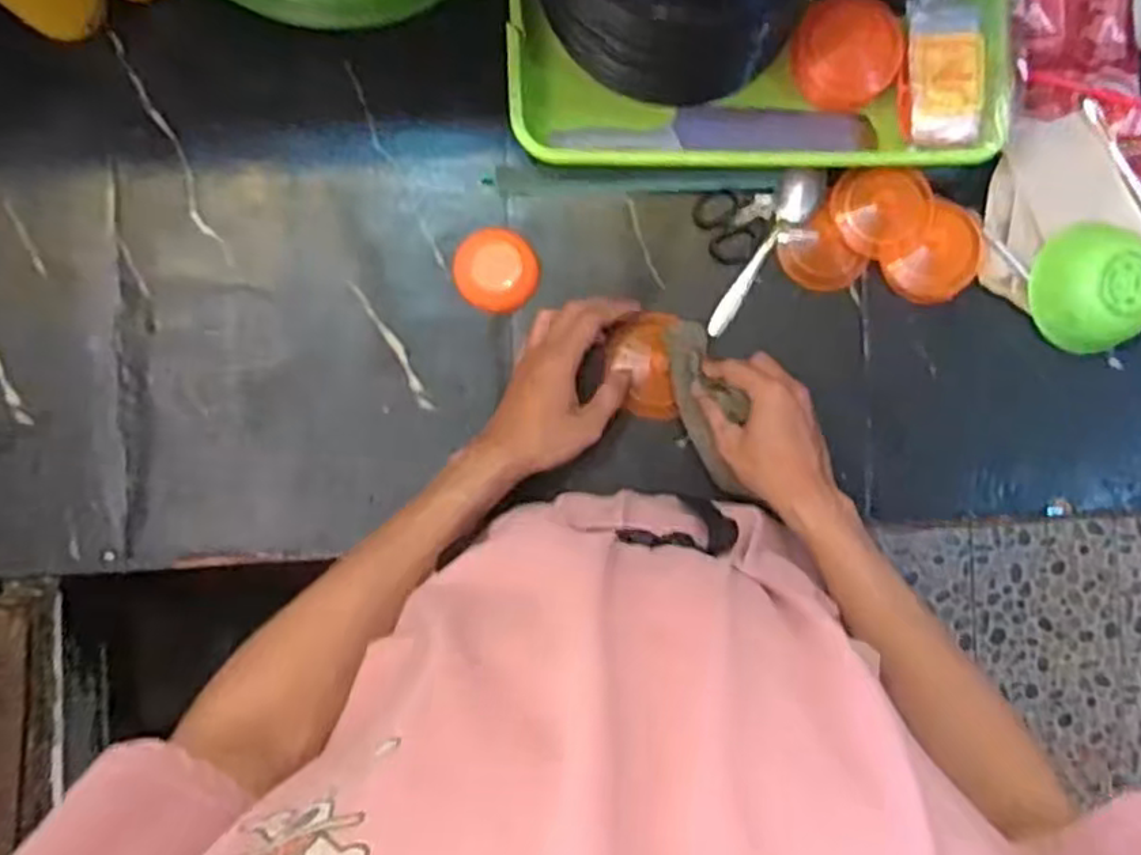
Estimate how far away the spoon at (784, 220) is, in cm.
69.1
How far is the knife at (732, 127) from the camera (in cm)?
68.2
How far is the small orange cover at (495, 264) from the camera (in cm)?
66.5
